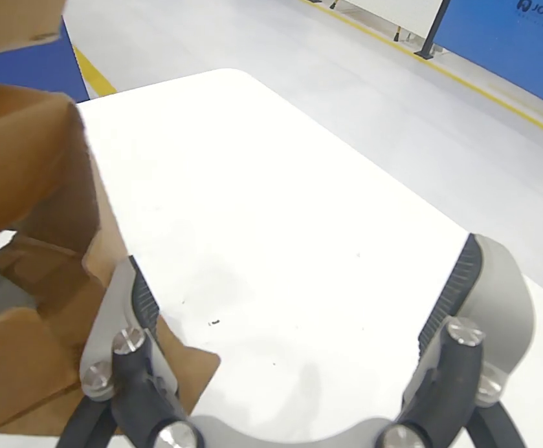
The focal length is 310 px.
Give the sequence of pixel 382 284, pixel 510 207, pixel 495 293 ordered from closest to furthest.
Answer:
pixel 495 293 < pixel 382 284 < pixel 510 207

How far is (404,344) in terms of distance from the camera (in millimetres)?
346

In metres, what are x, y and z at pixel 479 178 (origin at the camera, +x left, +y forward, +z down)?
(-1.250, 1.797, -0.275)

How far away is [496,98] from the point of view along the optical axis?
8.467 feet

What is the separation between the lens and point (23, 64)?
113.7 centimetres

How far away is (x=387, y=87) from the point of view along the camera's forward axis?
243.3cm

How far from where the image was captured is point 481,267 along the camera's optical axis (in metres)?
0.08

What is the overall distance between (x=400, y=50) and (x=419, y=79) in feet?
1.96

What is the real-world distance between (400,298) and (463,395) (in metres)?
0.35

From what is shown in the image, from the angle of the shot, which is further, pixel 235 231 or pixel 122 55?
pixel 122 55

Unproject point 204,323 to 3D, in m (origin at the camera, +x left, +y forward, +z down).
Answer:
(0.070, 0.334, 0.107)

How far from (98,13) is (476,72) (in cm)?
349.0

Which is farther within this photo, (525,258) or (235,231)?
(525,258)

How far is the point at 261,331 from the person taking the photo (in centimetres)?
33.7

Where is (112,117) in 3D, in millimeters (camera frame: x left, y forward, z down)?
(273, 547, -187)

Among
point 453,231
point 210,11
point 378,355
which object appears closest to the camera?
point 378,355

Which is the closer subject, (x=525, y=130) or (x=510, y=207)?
(x=510, y=207)

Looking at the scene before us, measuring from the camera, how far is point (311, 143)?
57.9cm

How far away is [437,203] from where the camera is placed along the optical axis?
1.61m

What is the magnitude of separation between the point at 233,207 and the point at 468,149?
83.10 inches

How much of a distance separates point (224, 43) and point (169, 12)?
2.529ft

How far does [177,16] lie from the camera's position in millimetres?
2818

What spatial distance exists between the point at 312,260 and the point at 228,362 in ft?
0.55
